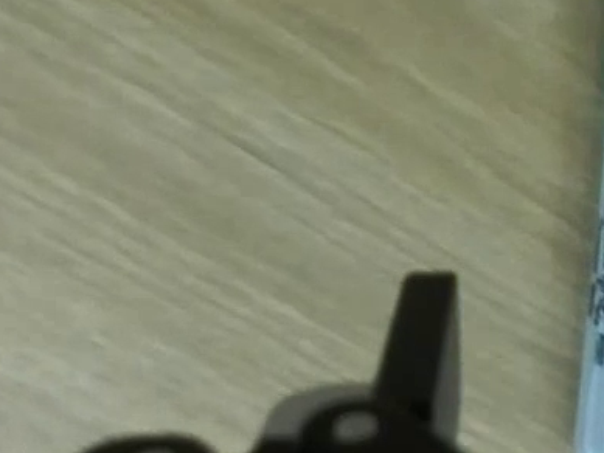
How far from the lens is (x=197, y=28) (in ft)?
0.790

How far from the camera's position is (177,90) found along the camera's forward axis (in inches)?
9.70

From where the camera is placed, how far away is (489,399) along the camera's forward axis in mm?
260

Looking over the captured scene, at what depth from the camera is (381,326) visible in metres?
0.258

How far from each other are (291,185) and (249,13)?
37 mm

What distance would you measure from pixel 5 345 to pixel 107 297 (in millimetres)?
26

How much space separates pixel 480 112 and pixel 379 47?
0.98 inches

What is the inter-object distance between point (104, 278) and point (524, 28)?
107 mm

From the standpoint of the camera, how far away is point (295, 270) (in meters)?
0.256

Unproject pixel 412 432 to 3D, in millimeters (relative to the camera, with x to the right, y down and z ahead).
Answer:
(11, 21, 116)

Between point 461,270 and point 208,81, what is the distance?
2.64 inches

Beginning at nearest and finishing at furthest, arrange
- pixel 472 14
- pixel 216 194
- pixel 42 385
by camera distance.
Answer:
pixel 472 14
pixel 216 194
pixel 42 385

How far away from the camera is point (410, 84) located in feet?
0.779

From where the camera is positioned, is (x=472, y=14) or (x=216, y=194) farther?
(x=216, y=194)

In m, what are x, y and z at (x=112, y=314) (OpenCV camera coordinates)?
(-0.040, 0.019, 0.267)

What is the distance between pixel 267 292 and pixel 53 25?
7.1 cm

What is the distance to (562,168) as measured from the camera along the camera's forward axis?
23.8 centimetres

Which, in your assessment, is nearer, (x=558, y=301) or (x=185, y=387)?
(x=558, y=301)

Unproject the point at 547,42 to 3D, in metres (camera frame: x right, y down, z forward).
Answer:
(0.050, -0.038, 0.229)

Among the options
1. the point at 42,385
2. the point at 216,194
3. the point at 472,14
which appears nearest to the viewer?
the point at 472,14

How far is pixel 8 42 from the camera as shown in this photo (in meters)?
0.249

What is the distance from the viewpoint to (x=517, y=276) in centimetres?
24.8
